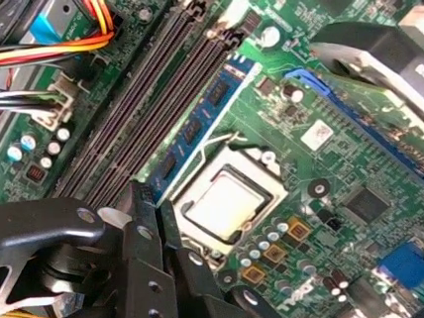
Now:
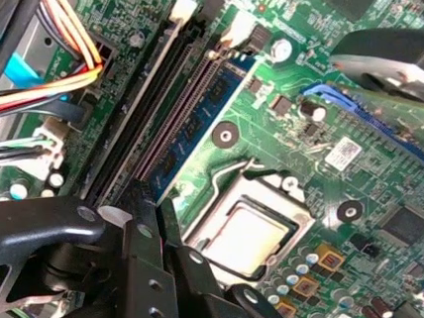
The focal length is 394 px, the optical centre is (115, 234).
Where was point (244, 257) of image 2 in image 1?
[222, 220]
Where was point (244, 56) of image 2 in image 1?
[237, 38]
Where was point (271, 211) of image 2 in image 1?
[250, 181]
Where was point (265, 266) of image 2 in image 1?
[240, 232]
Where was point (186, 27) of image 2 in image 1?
[189, 6]
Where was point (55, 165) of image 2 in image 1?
[64, 119]
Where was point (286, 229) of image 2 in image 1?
[262, 198]
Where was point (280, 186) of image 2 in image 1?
[260, 159]
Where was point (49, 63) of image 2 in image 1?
[66, 27]
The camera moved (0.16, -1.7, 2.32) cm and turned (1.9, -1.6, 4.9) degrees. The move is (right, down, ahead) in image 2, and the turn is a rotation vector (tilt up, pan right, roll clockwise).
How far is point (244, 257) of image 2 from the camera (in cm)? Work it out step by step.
In image 1: (222, 220)
Lens distortion: small
Corrected for the turn = (222, 220) rotated by (-1.9, 1.6, -4.9) degrees = (233, 223)
Shift in y = 223 - 257 = -34 px
Pixels from centre = 223 - 234 = -11 px
Depth = (focal length * move down - pixels from centre * move ahead) / shift = (394 * (-1.7) - (-11) * 2.32) / (-34) = (-669.8 - (-25.52)) / (-34) = -644.28 / (-34) = 18.9 cm
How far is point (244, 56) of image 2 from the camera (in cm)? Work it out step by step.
In image 1: (237, 38)
Lens distortion: small
Corrected for the turn = (237, 38) rotated by (-1.9, 1.6, -4.9) degrees = (230, 42)
Shift in x = 230 - 244 = -14 px
Pixels from centre = 230 - 115 = 115 px
Depth = (focal length * move right - pixels from centre * move ahead) / shift = (394 * 0.16 - 115 * 2.32) / (-14) = (63.04 - 266.8) / (-14) = -203.76 / (-14) = 14.6 cm
